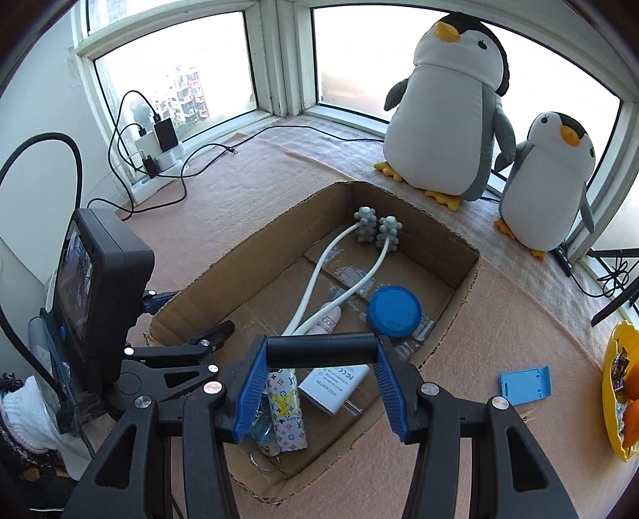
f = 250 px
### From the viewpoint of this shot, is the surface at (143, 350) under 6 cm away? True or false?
False.

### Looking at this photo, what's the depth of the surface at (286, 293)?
24.6 cm.

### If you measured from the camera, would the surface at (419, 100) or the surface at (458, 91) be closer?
The surface at (458, 91).

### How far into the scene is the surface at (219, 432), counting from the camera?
6.1 cm.

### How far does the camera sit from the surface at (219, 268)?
20.1 cm.

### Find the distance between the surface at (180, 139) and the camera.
43.8 cm.

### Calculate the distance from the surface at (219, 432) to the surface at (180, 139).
60.3 cm.

